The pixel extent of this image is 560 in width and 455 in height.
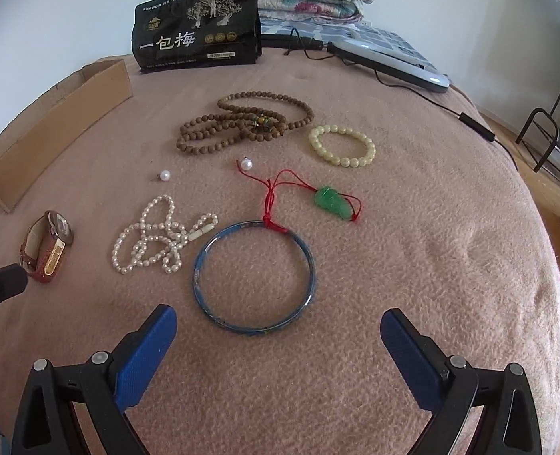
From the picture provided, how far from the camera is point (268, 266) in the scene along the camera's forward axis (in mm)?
140

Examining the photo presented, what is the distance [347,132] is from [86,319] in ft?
0.859

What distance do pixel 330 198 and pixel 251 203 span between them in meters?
0.054

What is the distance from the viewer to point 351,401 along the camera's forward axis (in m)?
0.097

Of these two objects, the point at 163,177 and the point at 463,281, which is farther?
the point at 163,177

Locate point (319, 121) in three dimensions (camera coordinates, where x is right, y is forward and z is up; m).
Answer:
(0.040, 0.230, 0.107)

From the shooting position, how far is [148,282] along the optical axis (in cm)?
12.9

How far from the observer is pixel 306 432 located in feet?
0.289

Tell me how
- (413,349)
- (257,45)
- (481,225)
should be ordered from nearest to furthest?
1. (413,349)
2. (481,225)
3. (257,45)

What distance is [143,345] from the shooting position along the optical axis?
0.073 meters

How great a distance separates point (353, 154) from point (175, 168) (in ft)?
0.491

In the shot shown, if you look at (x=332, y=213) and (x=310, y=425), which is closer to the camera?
(x=310, y=425)

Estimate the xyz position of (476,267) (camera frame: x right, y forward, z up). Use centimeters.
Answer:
(15.0, 14.2, -2.9)

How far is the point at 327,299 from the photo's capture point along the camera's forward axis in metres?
0.130

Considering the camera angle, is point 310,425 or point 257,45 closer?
point 310,425

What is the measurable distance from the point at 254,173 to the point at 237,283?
87 millimetres

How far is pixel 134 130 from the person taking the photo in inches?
8.72

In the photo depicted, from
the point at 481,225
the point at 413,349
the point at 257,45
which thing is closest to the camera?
the point at 413,349

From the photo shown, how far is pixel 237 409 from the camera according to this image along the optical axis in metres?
0.094

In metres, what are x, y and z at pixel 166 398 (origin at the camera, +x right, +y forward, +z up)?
(-0.058, 0.093, -0.087)

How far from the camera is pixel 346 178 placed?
18.2 centimetres

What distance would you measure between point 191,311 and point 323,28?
1.032 meters

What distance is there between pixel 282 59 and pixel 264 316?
42.4cm
